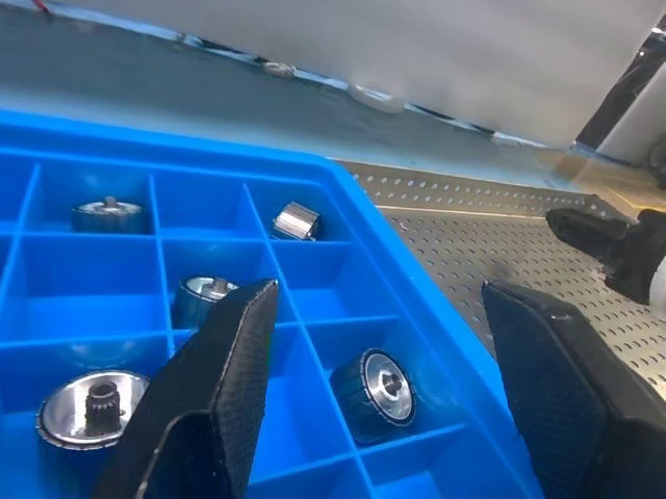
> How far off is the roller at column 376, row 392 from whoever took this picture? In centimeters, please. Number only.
17
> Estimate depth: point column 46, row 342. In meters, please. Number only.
0.13
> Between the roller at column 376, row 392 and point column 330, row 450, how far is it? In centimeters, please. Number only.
3
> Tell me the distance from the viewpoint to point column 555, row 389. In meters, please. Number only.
0.07
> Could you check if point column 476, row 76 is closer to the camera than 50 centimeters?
No
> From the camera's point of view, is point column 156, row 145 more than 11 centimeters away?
Yes
